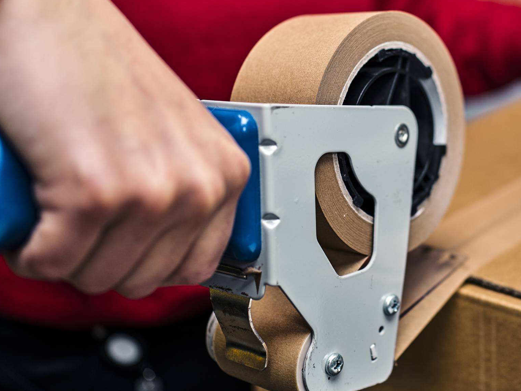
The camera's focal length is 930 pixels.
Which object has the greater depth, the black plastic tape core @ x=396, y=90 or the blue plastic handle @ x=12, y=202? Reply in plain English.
Of the pair the black plastic tape core @ x=396, y=90 and the blue plastic handle @ x=12, y=202, the one farther out is the black plastic tape core.
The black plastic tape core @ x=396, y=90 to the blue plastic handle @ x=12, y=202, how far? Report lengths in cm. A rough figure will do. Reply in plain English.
The distance of the black plastic tape core @ x=396, y=90 from the blue plastic handle @ x=12, y=202 is about 20 cm.
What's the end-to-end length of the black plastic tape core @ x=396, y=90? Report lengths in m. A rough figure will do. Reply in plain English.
The longest visible dimension of the black plastic tape core @ x=396, y=90 is 0.08 m.
